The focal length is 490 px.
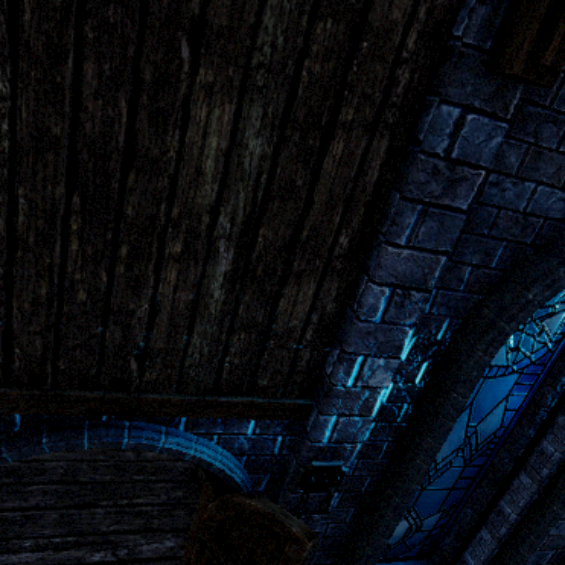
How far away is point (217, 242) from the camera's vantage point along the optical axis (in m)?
2.54

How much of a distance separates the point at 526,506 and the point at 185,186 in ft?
13.9

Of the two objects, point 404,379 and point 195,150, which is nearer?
point 195,150

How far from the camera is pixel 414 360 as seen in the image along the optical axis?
3.22 metres

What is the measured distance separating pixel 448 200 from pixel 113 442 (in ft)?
7.69

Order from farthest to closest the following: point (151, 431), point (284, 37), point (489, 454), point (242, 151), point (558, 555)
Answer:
point (558, 555) > point (489, 454) > point (151, 431) > point (242, 151) > point (284, 37)

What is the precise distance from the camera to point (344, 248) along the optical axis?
2.76 metres

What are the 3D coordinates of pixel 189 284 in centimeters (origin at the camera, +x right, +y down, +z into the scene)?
(-50, 1, 260)

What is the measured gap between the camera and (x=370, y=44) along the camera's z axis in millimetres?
2300

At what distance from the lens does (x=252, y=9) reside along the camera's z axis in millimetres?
2105

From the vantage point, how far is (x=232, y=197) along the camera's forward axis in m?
2.45

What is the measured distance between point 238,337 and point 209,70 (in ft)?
4.63

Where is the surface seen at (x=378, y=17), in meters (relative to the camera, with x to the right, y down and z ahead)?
(0.43, -1.17, 2.26)

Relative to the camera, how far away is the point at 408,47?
2.35m

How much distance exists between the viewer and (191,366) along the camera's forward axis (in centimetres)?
285

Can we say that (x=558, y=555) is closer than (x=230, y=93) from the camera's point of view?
No

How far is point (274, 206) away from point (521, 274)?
1.61 meters

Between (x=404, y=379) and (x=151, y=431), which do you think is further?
(x=404, y=379)

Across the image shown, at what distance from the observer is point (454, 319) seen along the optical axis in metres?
3.14

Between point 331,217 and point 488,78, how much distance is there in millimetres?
974

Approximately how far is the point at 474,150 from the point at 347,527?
10.1 ft

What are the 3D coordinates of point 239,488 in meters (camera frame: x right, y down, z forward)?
(-0.30, 1.43, 3.30)

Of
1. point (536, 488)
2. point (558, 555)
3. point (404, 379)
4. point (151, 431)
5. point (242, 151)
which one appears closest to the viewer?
point (242, 151)
